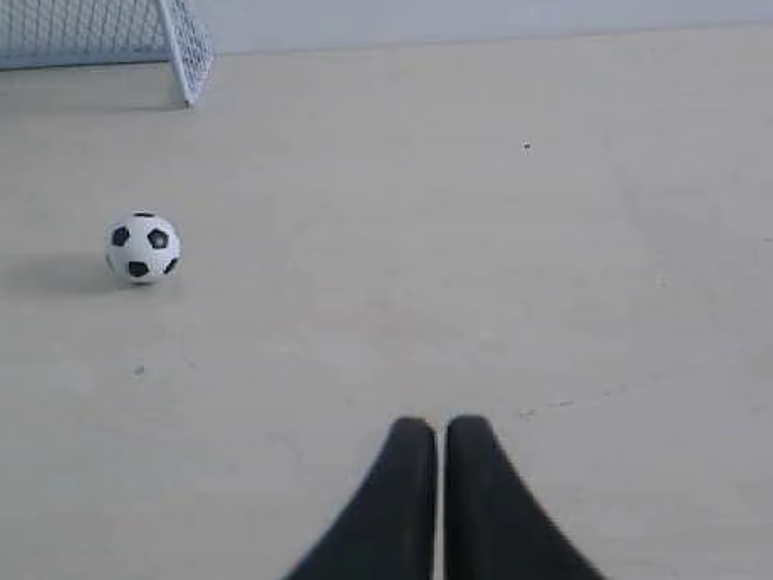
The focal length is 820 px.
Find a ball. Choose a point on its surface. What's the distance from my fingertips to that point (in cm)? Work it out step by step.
Where the fingertips would meet: pixel (445, 472), depth ≈ 12.0 cm
Ball: pixel (141, 242), depth ≈ 41.2 cm
Ahead = object depth - fingertip depth = 41.2 - 12.0 = 29.2 cm
Right of the fingertips ≈ -15.2 cm
Down from the fingertips ≈ -3.8 cm
Distance = sqrt(ahead^2 + right^2 + down^2) = sqrt(29.2^2 + (-15.2)^2 + (-3.8)^2) = 33.1 cm
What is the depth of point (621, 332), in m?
0.387
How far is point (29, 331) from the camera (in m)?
0.408
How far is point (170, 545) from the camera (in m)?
0.308
